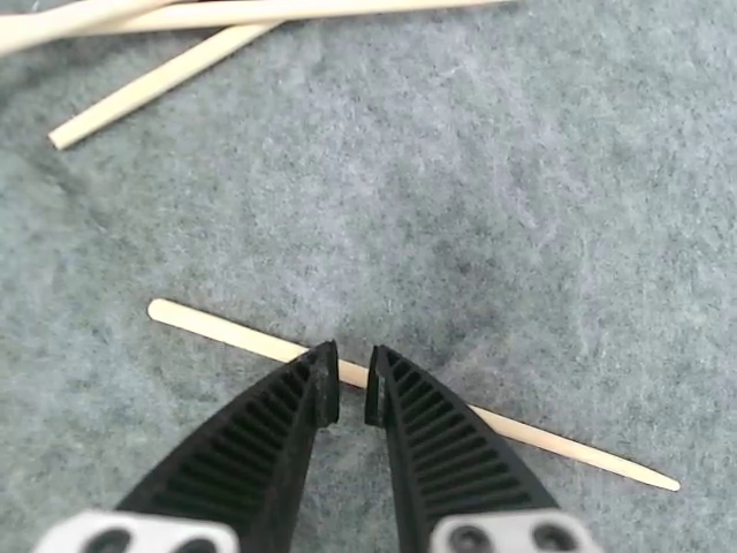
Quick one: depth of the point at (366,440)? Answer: 14.9 cm
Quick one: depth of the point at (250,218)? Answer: 14.6 cm
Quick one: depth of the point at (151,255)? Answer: 13.5 cm
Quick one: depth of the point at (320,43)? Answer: 16.2 cm
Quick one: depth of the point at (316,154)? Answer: 15.6 cm
